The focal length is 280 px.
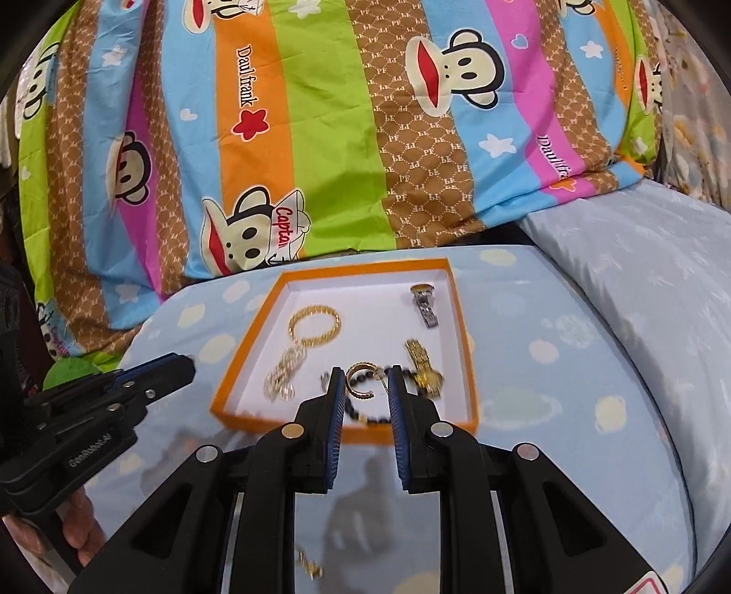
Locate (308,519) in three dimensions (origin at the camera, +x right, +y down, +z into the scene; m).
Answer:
(-0.040, 0.145, 0.151)

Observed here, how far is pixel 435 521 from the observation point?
138mm

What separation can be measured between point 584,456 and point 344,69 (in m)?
0.621

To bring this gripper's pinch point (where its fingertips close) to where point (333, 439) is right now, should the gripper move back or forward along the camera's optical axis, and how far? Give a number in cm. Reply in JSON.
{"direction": "back", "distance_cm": 5.1}

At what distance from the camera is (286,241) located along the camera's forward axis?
18.31 inches

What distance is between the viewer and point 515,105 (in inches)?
14.77

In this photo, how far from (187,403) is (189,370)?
5.51 inches

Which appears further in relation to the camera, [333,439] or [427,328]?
[427,328]

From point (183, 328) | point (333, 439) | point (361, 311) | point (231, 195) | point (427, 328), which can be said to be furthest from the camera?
point (231, 195)

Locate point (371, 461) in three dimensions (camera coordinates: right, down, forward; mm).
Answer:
(3, 110, 181)

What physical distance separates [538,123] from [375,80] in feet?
1.023

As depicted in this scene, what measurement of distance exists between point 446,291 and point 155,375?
28.5 centimetres

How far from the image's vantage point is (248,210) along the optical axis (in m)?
0.434

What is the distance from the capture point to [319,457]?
0.072 meters

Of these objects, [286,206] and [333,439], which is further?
[286,206]

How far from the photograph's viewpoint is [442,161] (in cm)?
40.5

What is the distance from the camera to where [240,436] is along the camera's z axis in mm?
210

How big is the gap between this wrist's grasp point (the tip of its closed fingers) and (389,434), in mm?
67

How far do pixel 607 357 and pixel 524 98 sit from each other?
1.599ft

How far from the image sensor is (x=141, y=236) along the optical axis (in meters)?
0.483

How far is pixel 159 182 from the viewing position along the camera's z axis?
46.6 centimetres

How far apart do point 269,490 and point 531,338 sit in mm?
256

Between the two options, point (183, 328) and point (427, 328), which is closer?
point (427, 328)

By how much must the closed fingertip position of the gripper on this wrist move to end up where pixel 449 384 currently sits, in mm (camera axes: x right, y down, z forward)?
(66, 27, 91)

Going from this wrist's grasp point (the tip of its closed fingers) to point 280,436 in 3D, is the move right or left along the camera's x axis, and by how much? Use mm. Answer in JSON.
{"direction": "left", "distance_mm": 27}

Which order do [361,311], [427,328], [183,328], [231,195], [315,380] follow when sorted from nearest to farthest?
1. [315,380]
2. [427,328]
3. [361,311]
4. [183,328]
5. [231,195]

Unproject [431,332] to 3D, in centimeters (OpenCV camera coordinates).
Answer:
(6.3, 2.4, 27.0)
